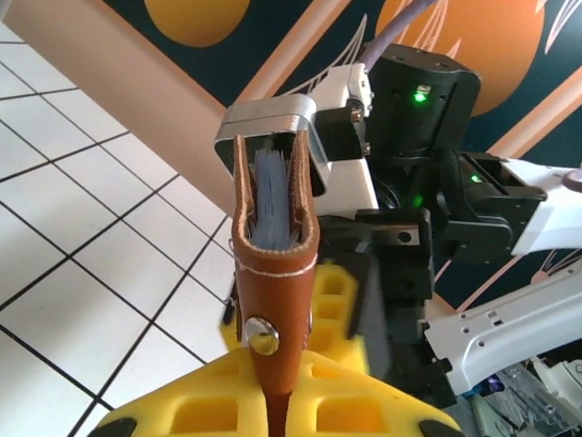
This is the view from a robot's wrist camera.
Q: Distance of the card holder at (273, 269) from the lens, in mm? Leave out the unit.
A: 62
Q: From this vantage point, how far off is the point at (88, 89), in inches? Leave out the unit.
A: 25.7
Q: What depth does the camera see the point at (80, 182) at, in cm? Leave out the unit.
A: 48.0
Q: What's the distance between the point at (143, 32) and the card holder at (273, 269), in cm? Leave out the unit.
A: 71.4
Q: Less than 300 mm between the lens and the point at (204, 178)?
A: no
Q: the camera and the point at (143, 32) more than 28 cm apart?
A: yes
